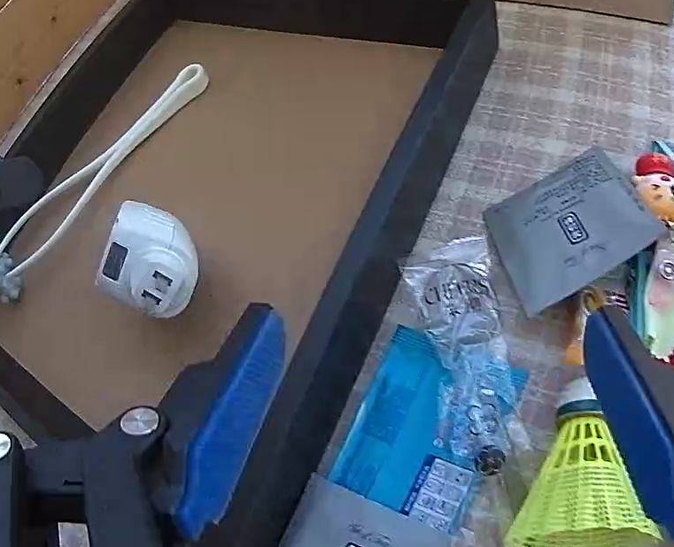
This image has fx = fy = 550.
Checking: how far is the spot at (271, 82) from my camera right now? Answer: 0.380 m
I wonder if the black-rimmed tray at (423, 154) is further away from the camera than the yellow shuttlecock at (577, 481). Answer: yes
Which object, the blue packet at (423, 427) or the spot at (108, 451), has more distance to the camera? Answer: the blue packet at (423, 427)
